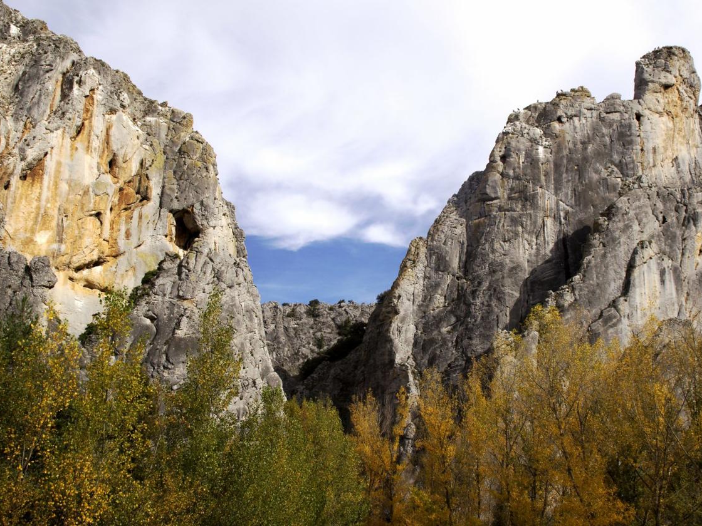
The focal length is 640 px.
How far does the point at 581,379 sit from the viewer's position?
26.9 m

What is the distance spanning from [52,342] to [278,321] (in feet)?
195

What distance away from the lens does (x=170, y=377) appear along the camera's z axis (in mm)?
39164

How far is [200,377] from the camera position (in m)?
23.6

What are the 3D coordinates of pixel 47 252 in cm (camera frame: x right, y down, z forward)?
(-1860, -67, 3953)

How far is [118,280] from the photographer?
4391 cm

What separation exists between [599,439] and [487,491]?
29.3ft

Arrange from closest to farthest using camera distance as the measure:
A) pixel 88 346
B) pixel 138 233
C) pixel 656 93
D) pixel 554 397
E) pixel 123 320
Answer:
pixel 123 320 → pixel 554 397 → pixel 88 346 → pixel 138 233 → pixel 656 93

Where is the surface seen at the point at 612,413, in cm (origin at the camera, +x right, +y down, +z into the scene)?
(1082, 623, 2636)

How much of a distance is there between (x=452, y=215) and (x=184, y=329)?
2750 centimetres

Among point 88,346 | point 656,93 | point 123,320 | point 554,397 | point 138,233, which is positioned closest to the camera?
point 123,320

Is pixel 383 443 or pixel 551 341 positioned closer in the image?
pixel 551 341

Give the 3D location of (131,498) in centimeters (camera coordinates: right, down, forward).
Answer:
(-630, 675, 1845)

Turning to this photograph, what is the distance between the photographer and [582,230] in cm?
5365

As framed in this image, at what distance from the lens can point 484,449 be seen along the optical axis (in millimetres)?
31159

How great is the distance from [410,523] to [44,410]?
63.6 ft

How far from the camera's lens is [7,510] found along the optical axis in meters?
16.4

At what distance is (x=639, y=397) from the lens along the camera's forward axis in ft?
76.9

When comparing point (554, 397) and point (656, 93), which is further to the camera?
point (656, 93)

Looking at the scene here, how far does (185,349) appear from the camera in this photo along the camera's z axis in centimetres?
4028

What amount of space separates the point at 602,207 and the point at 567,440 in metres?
34.2

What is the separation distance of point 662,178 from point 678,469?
3887cm

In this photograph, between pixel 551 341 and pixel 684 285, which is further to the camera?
pixel 684 285
